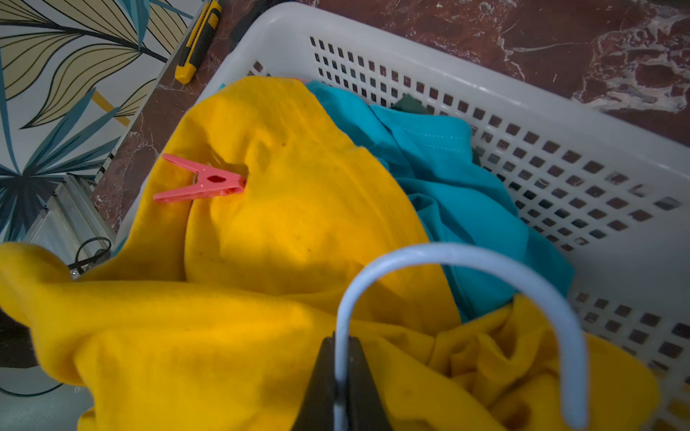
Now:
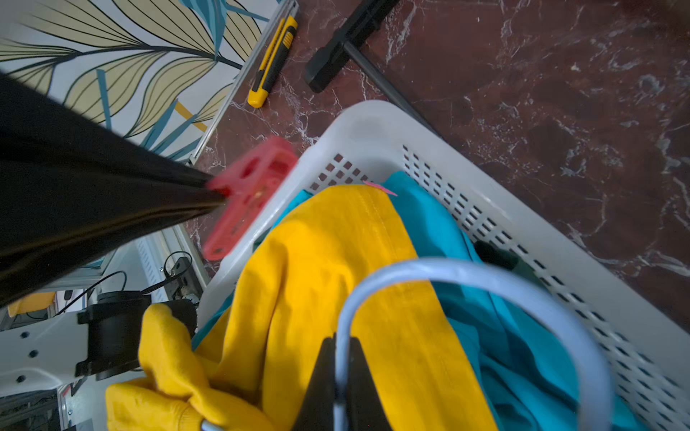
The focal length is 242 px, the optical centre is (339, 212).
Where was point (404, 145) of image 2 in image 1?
[310, 36]
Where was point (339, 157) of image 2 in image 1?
[258, 66]
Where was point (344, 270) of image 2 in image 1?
[263, 134]
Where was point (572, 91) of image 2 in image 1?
[441, 21]
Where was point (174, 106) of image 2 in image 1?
[90, 96]
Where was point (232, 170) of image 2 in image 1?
moved
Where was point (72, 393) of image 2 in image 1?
out of view
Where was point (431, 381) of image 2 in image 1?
[344, 180]
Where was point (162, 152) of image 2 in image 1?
[75, 148]
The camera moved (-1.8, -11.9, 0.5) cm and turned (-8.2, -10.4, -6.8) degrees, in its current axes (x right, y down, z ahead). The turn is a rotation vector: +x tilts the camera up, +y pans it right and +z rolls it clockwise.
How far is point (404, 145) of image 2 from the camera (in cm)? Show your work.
Same point in image 1: (310, 36)
Lens distortion: small, but non-square pixels can throw off triangulation
Depth by eye ≈ 17.6 cm
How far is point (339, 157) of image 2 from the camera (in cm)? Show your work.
Same point in image 1: (258, 66)
Lens distortion: small, but non-square pixels can throw off triangulation
Depth by eye ≈ 20.7 cm
